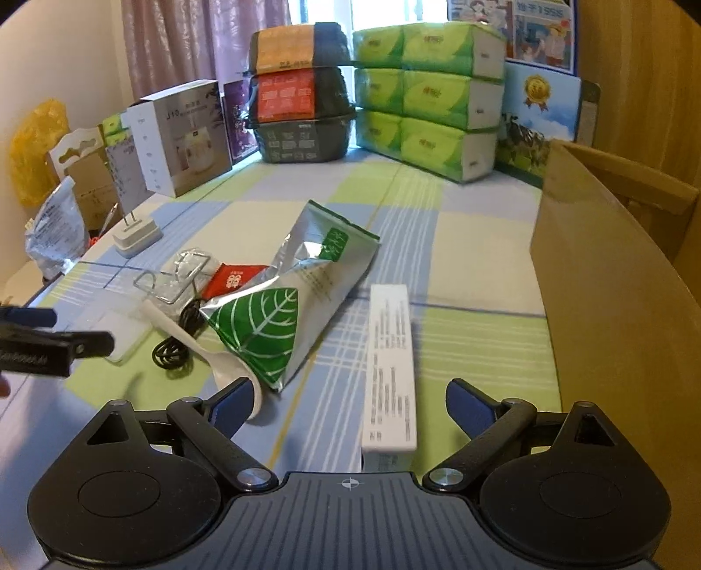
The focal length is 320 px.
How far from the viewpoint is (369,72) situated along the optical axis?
478 millimetres

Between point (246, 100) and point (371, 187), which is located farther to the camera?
point (246, 100)

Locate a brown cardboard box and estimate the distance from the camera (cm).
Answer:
(614, 316), 12.9 cm

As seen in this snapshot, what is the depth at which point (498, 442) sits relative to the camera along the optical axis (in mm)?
68

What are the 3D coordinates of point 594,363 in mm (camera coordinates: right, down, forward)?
(140, 34, 146)

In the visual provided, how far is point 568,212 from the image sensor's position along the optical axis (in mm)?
203

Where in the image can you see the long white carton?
(390,360)

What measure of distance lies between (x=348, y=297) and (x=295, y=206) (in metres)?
0.199

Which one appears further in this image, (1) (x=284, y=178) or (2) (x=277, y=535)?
(1) (x=284, y=178)

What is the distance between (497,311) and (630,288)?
0.148 meters

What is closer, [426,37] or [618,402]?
[618,402]

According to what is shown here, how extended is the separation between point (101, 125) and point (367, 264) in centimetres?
161.2

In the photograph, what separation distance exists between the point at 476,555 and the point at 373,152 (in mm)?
639

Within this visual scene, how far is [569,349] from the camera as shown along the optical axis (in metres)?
0.187

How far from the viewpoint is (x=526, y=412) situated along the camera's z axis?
80 mm

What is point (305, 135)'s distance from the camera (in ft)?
1.677

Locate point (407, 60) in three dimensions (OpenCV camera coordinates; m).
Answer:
(0.093, -0.379, 0.405)

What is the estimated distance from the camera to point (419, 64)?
1.289 ft

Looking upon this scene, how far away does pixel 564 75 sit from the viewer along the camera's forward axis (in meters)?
0.312

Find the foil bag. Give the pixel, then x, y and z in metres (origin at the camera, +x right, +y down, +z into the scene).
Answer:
(289, 303), at (-0.041, 0.000, 0.231)
